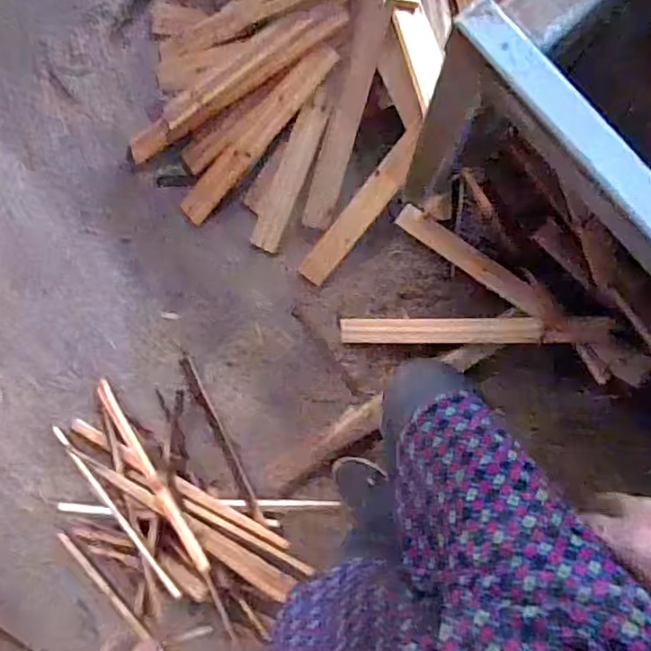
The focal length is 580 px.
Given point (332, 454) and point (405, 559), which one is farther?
point (332, 454)

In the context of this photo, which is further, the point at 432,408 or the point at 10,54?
the point at 10,54

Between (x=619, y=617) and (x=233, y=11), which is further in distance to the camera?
(x=233, y=11)

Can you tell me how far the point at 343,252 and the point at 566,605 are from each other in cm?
94.2

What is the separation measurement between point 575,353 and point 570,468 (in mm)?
255

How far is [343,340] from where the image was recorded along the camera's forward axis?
132.8 cm

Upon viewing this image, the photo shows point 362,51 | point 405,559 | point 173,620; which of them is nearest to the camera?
point 405,559

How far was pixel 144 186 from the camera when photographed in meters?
1.32

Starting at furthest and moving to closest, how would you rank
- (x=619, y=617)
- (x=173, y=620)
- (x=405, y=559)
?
(x=173, y=620) > (x=405, y=559) > (x=619, y=617)

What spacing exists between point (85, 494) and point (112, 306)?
439 millimetres

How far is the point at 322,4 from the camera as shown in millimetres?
1117

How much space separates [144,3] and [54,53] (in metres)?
0.25

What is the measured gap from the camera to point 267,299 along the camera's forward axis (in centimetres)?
132.1

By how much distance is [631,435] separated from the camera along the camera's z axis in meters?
1.19

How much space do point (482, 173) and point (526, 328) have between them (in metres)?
0.35

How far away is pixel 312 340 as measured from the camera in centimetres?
132.9

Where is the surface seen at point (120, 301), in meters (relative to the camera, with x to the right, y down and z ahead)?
(-0.481, -0.057, 1.352)

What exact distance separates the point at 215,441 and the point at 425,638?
90.0cm

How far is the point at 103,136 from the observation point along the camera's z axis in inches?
52.20

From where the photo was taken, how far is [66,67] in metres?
1.35

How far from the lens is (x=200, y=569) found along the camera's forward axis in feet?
3.91

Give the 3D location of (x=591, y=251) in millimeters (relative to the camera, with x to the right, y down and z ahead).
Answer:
(532, -149, 1142)

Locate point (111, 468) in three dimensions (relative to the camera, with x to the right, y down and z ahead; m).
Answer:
(-0.478, 0.319, 1.299)
